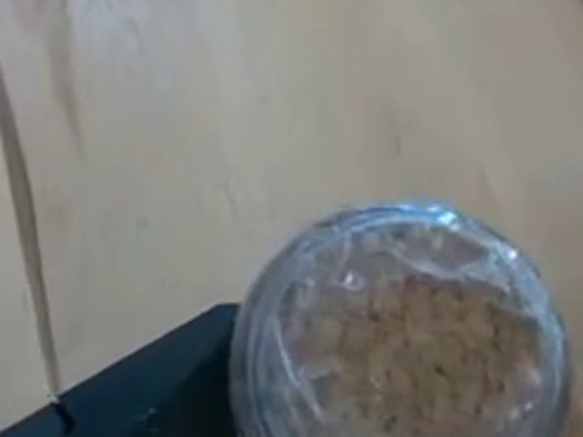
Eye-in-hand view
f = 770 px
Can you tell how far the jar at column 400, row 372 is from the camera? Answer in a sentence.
That's 8.0 cm.
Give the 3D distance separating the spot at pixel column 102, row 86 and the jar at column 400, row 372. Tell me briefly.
About 10.3 cm.
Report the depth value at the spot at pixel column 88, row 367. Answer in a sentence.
It's roughly 14.2 cm from the lens.
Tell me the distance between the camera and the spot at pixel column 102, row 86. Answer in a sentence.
That's 16.0 cm.
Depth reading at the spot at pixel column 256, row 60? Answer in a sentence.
I'd estimate 15.8 cm.
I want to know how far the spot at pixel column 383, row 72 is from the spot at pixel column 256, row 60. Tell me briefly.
Somewhere around 2.6 cm.
